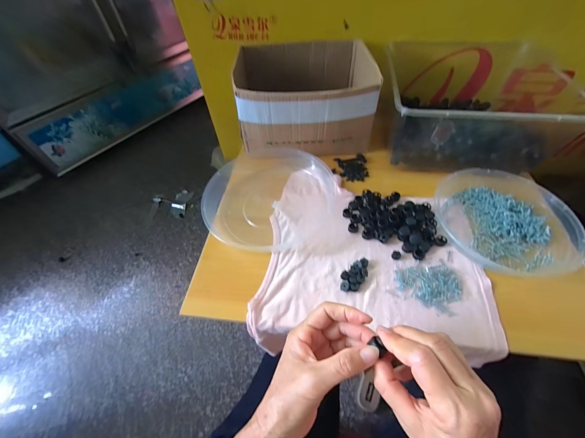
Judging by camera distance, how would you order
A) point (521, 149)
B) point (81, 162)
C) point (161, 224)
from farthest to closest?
point (81, 162) → point (161, 224) → point (521, 149)

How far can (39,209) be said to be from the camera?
47.86 inches

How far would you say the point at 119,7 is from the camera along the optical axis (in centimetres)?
108.8

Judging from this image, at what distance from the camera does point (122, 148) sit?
1.36 metres

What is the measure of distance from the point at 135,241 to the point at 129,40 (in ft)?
3.04

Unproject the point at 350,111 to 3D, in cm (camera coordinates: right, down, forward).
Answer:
(10.6, -19.8, 46.8)

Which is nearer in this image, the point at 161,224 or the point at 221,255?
the point at 221,255

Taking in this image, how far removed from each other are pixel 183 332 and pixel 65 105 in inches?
43.98

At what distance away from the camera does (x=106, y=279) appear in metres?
0.98

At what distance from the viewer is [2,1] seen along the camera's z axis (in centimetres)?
110.7

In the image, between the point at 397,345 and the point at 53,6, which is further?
the point at 53,6

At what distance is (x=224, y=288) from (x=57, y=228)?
1166 mm

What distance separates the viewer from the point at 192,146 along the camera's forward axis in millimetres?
1319

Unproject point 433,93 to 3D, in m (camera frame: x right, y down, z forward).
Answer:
(0.352, -0.313, 0.637)

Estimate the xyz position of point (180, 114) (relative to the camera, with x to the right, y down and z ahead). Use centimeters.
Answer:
(-62.2, -58.4, 142.0)

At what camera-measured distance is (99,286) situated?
37.98 inches

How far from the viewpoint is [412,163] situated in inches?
19.30

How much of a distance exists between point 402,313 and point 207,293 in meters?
0.29

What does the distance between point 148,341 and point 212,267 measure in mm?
625

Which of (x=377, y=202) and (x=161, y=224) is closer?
(x=377, y=202)

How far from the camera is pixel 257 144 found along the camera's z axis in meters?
0.52

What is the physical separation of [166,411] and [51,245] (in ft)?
2.73

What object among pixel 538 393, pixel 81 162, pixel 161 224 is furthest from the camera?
pixel 81 162
